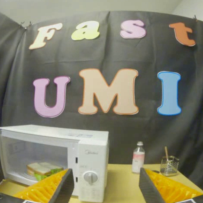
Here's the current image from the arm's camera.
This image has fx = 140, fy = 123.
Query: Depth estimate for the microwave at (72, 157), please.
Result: 0.369 m
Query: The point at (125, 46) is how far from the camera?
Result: 0.873 m
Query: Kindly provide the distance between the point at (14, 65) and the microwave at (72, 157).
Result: 1.063 m
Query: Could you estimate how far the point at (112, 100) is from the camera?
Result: 0.821 m
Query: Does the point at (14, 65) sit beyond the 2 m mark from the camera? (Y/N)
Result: N
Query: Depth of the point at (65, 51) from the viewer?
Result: 0.931 m
